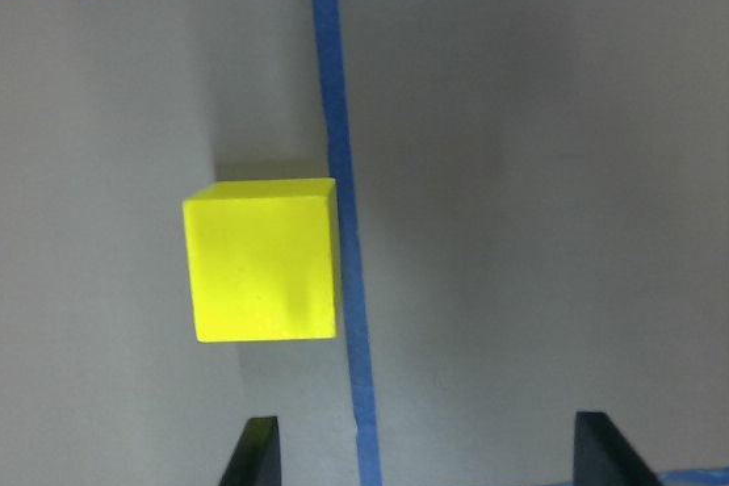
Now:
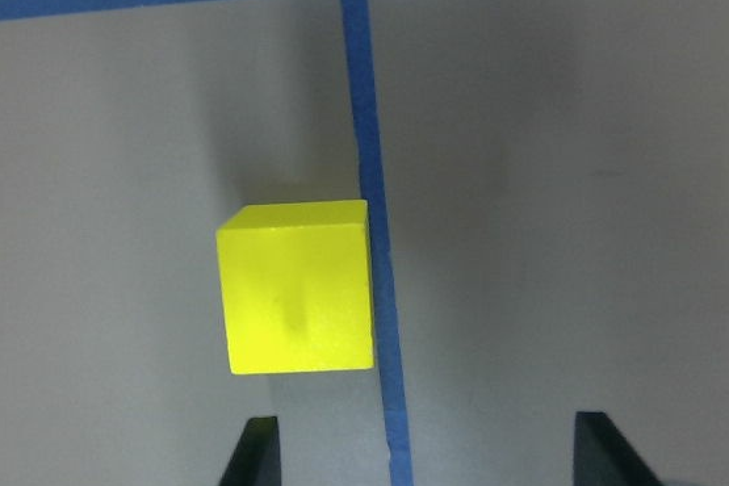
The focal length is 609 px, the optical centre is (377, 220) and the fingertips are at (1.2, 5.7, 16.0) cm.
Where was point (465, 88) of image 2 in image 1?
[433, 71]
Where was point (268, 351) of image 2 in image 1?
[234, 319]
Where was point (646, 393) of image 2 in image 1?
[611, 373]
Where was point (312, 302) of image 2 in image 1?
[277, 274]
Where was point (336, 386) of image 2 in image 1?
[304, 359]
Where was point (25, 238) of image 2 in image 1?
[4, 213]
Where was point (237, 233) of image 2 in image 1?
[204, 203]
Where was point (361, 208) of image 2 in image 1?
[329, 185]
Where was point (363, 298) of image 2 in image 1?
[327, 269]
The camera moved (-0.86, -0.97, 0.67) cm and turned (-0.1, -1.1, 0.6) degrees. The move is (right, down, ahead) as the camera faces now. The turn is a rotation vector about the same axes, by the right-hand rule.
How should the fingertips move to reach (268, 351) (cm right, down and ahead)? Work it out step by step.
In image 1: (234, 319)
Lens distortion: small
Corrected for the turn = (234, 319) rotated by (0.1, 1.1, -0.6) degrees = (247, 319)
Disparity in y = 319 - 351 = -32 px
Pixels from centre = 319 - 220 = 99 px
Depth = (focal length × move down - pixels from centre × move ahead) / disparity = (609 × (-0.97) - 99 × 0.67) / (-32) = (-590.73 - 66.33) / (-32) = -657.06 / (-32) = 20.5 cm
Right of the camera = (x - centre x) × depth / focal length = (268 - 377) × 20.5 / 609 = -3.7 cm
Down from the camera = (y - centre y) × depth / focal length = (351 - 220) × 20.5 / 609 = 4.4 cm
From the fingertips = (right, down, depth) - fingertips = (-3.7, 4.4, 20.5) - (1.2, 5.7, 16.0) = (-4.9, -1.3, 4.5) cm
Between the fingers? no
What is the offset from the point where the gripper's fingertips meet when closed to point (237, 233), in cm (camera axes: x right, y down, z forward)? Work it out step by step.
In image 1: (204, 203)
Lens distortion: small
Corrected for the turn = (204, 203) rotated by (0.1, 1.1, -0.6) degrees = (216, 204)
Disparity in y = 204 - 233 = -29 px
Pixels from centre = 204 - 220 = -16 px
Depth = (focal length × move down - pixels from centre × move ahead) / disparity = (609 × (-0.97) - (-16) × 0.67) / (-29) = (-590.73 - (-10.72)) / (-29) = -580.01 / (-29) = 20.0 cm
Right of the camera = (x - centre x) × depth / focal length = (237 - 377) × 20.0 / 609 = -4.6 cm
Down from the camera = (y - centre y) × depth / focal length = (233 - 220) × 20.0 / 609 = 0.4 cm
From the fingertips = (right, down, depth) - fingertips = (-4.6, 0.4, 20.0) - (1.2, 5.7, 16.0) = (-5.8, -5.3, 4.0) cm
Between the fingers? no
